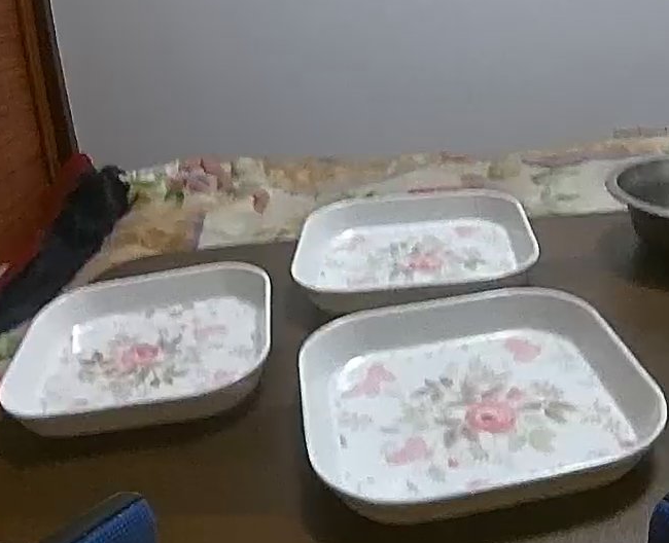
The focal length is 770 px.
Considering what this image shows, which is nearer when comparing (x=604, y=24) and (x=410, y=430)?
(x=410, y=430)

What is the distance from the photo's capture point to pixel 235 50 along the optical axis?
2166 millimetres

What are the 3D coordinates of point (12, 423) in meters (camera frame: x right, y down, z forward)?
(-0.170, 0.076, 0.370)

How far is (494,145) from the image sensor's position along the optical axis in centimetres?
219.5

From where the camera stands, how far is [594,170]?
137.4 centimetres

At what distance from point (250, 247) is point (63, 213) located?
33.07 inches

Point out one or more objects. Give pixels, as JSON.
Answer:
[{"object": "floral bed cover", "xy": [402, 177]}]

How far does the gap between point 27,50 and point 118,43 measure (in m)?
0.984

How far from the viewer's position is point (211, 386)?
372 millimetres

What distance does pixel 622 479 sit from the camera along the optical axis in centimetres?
27.2

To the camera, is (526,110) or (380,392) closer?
(380,392)

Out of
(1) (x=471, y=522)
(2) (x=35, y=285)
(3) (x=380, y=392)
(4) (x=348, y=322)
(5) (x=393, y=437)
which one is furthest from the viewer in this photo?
(2) (x=35, y=285)

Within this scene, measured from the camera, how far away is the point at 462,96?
214.8cm

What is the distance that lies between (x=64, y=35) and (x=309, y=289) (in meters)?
2.096

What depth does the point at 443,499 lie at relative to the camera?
0.256 meters

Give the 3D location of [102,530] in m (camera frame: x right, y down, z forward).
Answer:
(-0.039, 0.042, 0.117)

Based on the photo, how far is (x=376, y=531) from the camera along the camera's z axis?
26.9cm

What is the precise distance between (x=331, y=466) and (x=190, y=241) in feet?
3.225
